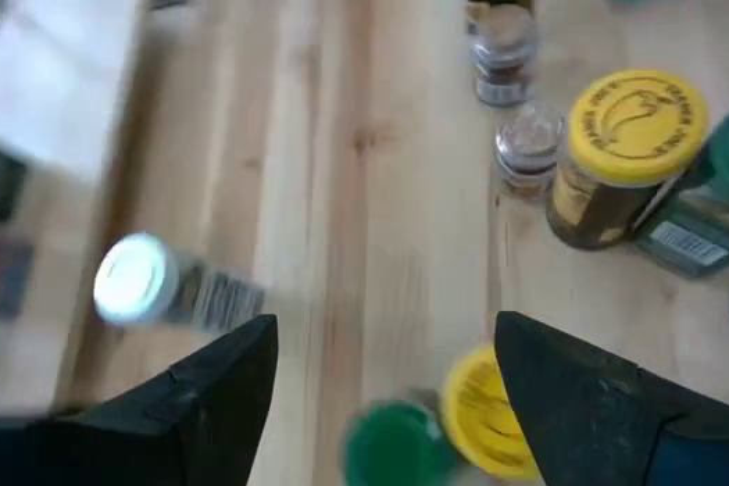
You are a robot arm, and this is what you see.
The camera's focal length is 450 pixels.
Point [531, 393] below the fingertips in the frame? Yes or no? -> Yes.
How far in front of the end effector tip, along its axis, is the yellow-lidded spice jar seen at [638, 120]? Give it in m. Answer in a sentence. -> Only counting the approach direction, the yellow-lidded spice jar seen at [638, 120] is forward of the fingertip plane by 0.094m.
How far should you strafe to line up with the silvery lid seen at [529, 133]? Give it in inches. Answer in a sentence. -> The left/right gap between the gripper fingers and the silvery lid seen at [529, 133] measures 3.7in right.
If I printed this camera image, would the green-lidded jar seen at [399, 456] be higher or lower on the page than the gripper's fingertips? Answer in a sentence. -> In the camera image, the green-lidded jar seen at [399, 456] appears lower than the gripper's fingertips.
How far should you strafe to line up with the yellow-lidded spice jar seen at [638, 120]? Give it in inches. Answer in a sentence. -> The side offset from the fingertips to the yellow-lidded spice jar seen at [638, 120] works out to 4.3in right.
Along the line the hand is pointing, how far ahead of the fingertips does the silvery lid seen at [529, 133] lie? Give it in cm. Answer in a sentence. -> The approach-axis offset between the TCP and the silvery lid seen at [529, 133] is 16.9cm.
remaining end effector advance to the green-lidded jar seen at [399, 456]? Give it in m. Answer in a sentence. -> The axial distance from the jaws to the green-lidded jar seen at [399, 456] is 0.041m.
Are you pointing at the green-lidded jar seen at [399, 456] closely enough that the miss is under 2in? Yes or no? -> no
